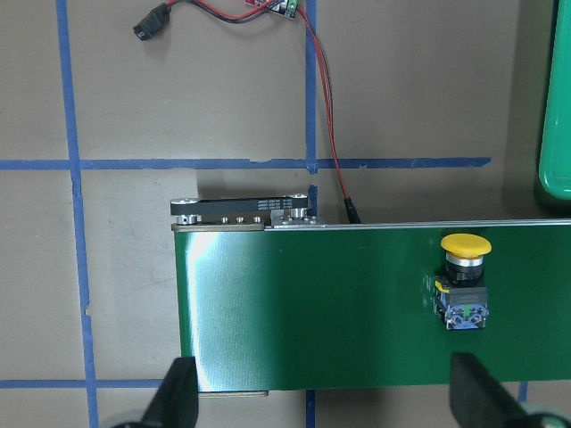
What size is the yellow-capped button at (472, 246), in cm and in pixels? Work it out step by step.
True size ≈ 4.0 cm
Edge pixels: (442, 246), (491, 246)
Size in pixels = 491 − 442 = 49 px
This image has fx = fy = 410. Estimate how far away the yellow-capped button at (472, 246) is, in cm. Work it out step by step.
Depth = focal length × true size / size in pixels = 410 × 4.0 / 49 = 33.5 cm
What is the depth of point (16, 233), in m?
0.43
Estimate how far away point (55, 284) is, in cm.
43.7
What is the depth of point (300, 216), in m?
0.39
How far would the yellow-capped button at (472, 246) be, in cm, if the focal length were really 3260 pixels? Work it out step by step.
Depth = focal length × true size / size in pixels = 3260 × 4.0 / 49 = 266.1 cm
